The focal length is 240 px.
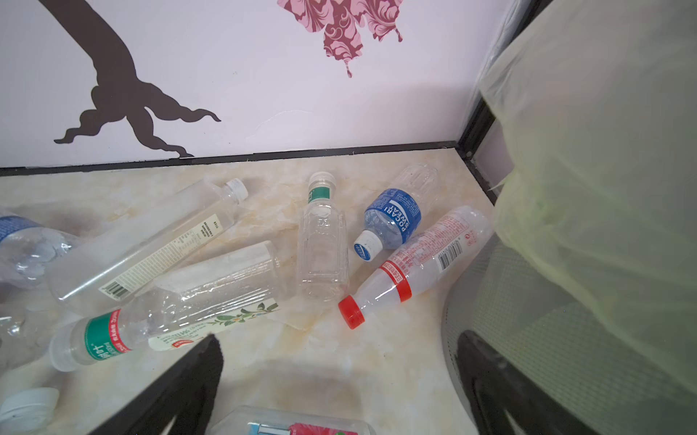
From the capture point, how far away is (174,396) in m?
0.069

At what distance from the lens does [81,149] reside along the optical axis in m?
0.406

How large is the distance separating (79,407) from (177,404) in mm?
265

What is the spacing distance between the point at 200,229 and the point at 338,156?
9.87 inches

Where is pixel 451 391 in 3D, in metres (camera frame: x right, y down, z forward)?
(0.113, 0.173, 0.243)

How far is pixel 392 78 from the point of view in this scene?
42.4 centimetres

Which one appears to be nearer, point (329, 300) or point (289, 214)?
point (329, 300)

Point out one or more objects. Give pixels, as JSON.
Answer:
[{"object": "red-labelled clear bottle", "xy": [294, 424]}, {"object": "bin", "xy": [603, 188]}]

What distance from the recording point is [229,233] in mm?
337

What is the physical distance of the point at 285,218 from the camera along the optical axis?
35.7 cm

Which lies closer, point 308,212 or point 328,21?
point 308,212

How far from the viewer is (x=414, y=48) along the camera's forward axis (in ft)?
1.303

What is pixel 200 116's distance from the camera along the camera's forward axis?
16.08 inches

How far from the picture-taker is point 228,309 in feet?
0.732

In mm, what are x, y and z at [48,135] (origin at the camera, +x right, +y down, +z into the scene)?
(-458, -105, 385)

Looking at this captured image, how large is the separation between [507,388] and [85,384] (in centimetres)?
34.6

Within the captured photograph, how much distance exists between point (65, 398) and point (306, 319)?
223 millimetres

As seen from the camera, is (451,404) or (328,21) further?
(328,21)
